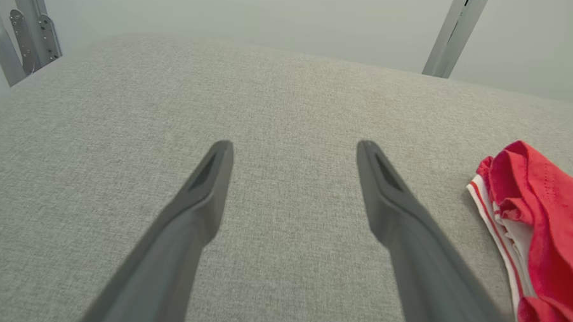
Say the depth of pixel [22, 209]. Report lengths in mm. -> Pixel [22, 209] sits about 196 millimeters away.
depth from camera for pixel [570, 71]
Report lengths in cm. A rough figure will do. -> Roughly 74 centimeters from the viewpoint.
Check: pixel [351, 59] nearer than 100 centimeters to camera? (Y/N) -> Y
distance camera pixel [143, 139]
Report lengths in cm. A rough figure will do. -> 25 centimeters or so.
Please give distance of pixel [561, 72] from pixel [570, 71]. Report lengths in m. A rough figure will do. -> About 0.02 meters apart.
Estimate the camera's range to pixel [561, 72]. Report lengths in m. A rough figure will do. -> About 0.74 meters.
